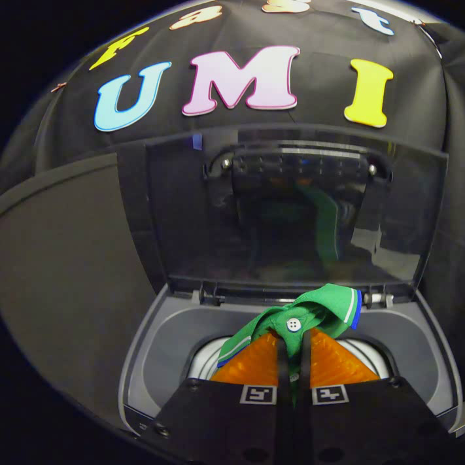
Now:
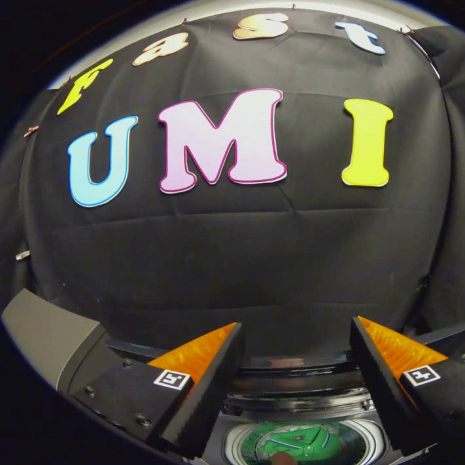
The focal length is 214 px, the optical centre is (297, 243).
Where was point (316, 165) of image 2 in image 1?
[323, 101]
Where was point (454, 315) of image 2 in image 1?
[445, 258]
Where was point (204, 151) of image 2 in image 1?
[227, 84]
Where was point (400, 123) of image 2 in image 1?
[400, 84]
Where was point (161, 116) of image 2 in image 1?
[193, 61]
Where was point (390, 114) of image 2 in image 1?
[390, 75]
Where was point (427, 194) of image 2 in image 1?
[421, 142]
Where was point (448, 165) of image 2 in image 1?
[443, 122]
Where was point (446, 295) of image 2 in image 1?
[437, 238]
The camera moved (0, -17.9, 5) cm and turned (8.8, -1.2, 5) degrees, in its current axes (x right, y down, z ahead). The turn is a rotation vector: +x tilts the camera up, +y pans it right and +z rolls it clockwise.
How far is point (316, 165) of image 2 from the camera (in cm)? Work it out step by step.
Same point in image 1: (323, 101)
Lens distortion: too large to triangulate
Estimated depth ≈ 53.4 cm
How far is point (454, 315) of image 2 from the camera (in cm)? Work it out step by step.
Same point in image 1: (445, 258)
Lens distortion: too large to triangulate
Estimated depth ≈ 55.7 cm
